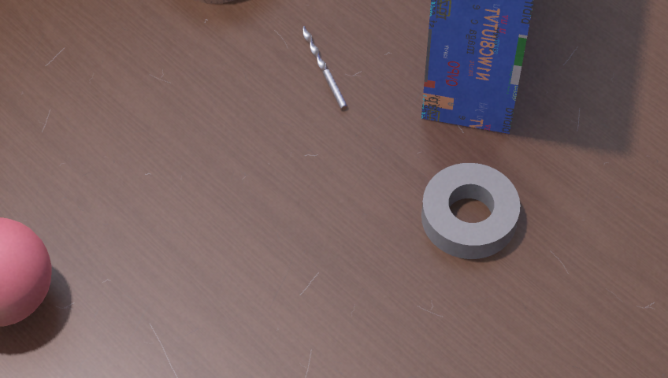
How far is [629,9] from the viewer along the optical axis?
1.048 meters

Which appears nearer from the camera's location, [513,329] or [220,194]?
[513,329]

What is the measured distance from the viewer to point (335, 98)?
100.0cm

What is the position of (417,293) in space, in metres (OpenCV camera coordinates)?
(0.057, 0.071, 0.915)

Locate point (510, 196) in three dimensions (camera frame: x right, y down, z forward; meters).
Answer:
(0.123, 0.005, 0.934)

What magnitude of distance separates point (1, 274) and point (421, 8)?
39.7 centimetres

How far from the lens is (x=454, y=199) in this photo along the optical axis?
951 mm

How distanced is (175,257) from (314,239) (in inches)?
3.86

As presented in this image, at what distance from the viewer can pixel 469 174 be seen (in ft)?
3.097

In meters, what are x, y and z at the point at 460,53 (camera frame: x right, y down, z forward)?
(0.087, -0.093, 0.918)

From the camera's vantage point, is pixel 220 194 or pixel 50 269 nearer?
pixel 50 269

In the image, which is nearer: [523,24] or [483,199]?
[523,24]

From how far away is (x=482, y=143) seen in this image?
3.218 ft

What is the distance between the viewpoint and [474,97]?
0.957 m

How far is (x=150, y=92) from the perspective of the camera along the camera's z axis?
100.8cm

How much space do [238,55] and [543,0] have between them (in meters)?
0.244

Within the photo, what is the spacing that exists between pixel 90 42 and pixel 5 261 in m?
0.243

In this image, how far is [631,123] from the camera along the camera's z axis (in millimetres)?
990

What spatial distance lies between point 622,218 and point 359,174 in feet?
0.622

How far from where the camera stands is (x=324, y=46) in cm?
103.0

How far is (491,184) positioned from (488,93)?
66mm
